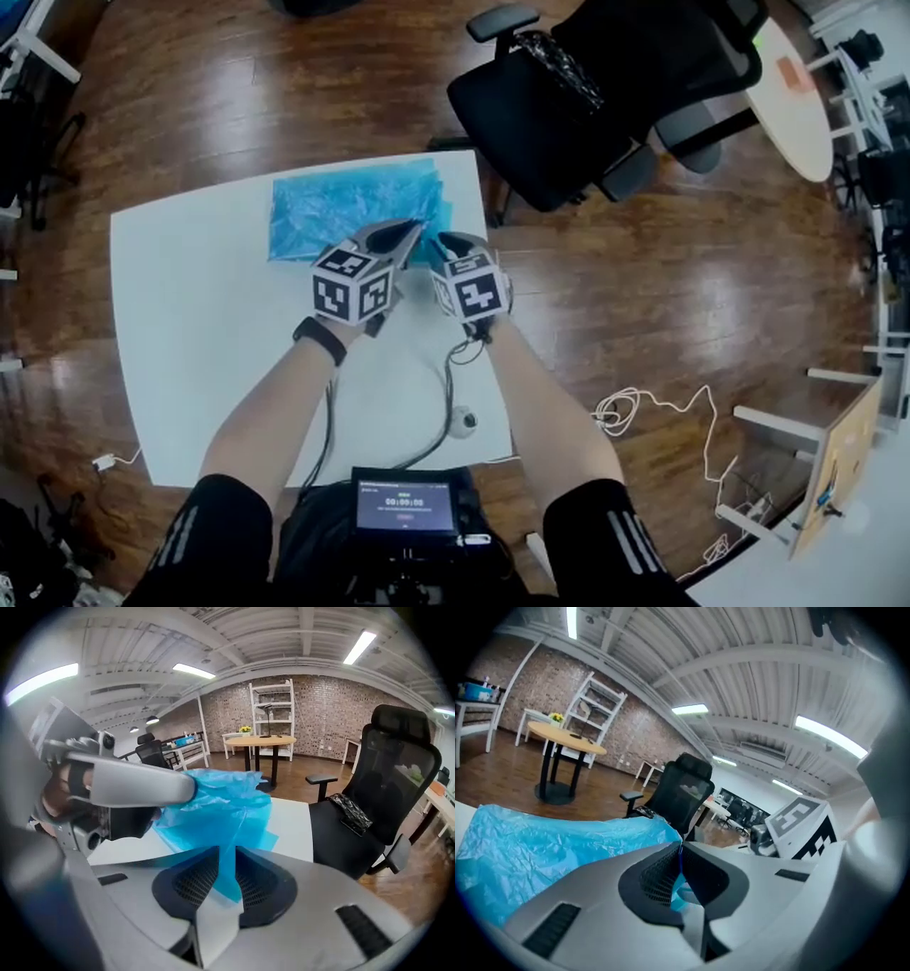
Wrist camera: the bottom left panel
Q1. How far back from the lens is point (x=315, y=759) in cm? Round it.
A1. 253 centimetres.

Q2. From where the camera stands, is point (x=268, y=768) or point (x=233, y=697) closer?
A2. Point (x=268, y=768).

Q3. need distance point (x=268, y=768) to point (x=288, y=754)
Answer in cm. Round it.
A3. 87 centimetres.

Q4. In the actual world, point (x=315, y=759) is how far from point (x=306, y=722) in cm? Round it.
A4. 106 centimetres.

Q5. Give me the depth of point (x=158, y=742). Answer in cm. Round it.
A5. 175 centimetres.

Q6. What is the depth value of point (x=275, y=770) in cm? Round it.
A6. 151 centimetres.

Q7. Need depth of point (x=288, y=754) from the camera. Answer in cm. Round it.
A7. 256 centimetres.

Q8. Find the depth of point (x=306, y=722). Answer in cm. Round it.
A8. 228 centimetres.

